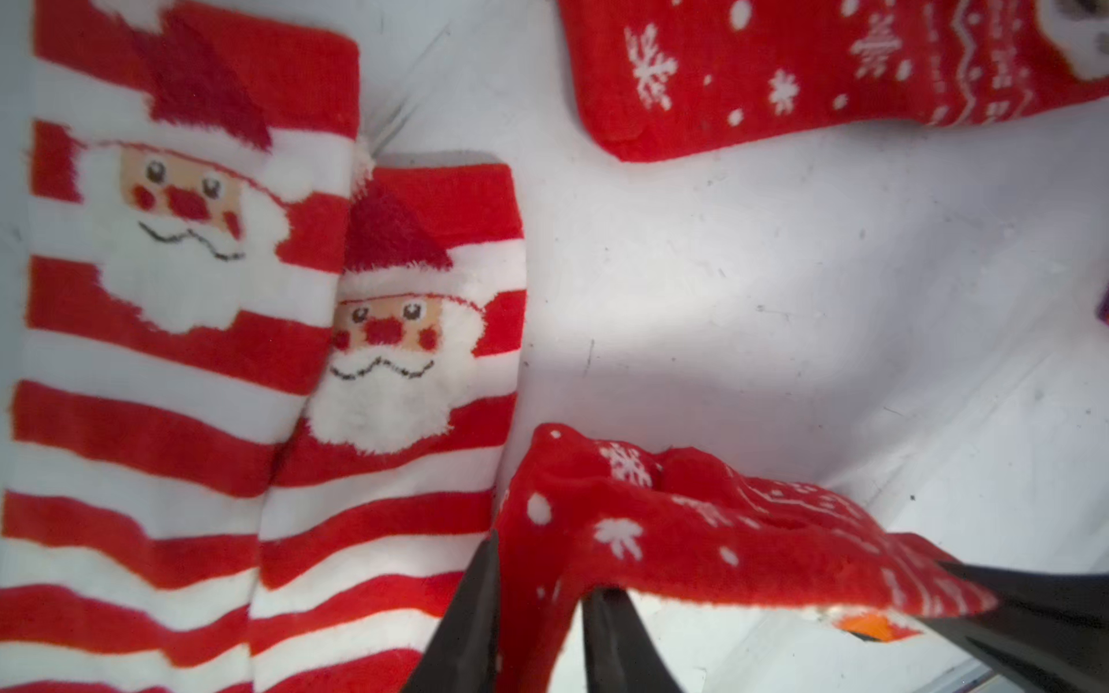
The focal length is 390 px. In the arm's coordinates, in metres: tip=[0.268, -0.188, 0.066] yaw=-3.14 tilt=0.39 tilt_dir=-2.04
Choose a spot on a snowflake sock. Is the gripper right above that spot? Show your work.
Snowflake sock: at (695, 75)
Where the gripper would land: (547, 561)
Gap right in the picture ≈ 0.056 m
Gap up in the picture ≈ 0.127 m
Picture right, in the arm's axes = (cos(yaw), sin(yaw)) = (cos(-3.14), sin(-3.14)) = (-1.000, -0.002)
Picture up, in the arm's axes = (-sin(yaw), cos(yaw)) = (0.002, -1.000)
Move = gap right · picture right + gap up · picture up = 0.056 · (-1.000, -0.002) + 0.127 · (0.002, -1.000) = (-0.056, -0.127) m
Target = tip + move = (0.268, -0.188) + (-0.056, -0.127) = (0.212, -0.315) m
Length of the move = √((-0.056)² + (-0.127)²) = 0.139 m
Lined up (within 0.02 m)? 0.139 ≥ 0.02, so no
